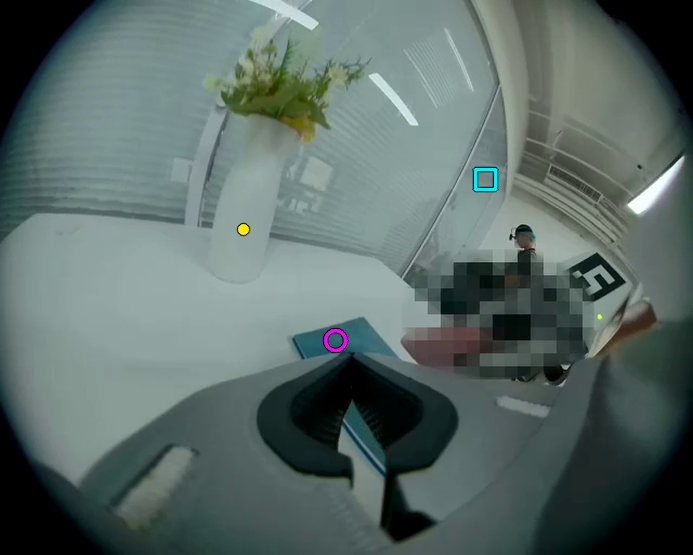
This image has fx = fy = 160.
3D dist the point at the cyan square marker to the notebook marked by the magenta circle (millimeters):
1763
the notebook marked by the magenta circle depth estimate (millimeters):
243
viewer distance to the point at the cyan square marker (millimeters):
1056
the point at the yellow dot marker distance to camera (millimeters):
214
